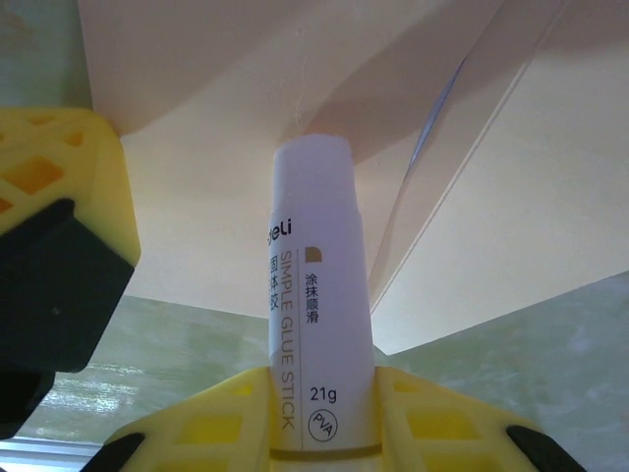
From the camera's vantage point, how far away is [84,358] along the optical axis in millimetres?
104

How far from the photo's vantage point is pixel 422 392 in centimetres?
7.6

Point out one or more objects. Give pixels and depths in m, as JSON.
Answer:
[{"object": "white glue stick", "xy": [313, 285], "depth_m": 0.087}, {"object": "envelope", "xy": [217, 188], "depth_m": 0.123}]

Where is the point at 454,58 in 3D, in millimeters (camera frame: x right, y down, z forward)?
(35, -45, 97)

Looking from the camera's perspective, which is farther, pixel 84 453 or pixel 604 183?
pixel 84 453

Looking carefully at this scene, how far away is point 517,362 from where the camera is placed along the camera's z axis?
20.3 cm

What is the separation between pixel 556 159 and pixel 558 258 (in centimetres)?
4.8

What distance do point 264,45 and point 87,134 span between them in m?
0.051

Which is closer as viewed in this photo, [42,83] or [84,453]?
[42,83]

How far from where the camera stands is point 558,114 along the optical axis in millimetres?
107

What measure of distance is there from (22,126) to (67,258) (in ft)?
0.126

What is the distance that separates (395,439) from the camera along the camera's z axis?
6.3 cm

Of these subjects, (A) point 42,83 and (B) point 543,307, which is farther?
(B) point 543,307

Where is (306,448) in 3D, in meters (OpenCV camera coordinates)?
(-0.002, 0.042, 0.076)

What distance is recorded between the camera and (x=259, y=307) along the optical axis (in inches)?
6.57

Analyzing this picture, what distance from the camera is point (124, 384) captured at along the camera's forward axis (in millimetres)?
229

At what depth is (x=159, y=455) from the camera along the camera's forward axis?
5.9 centimetres
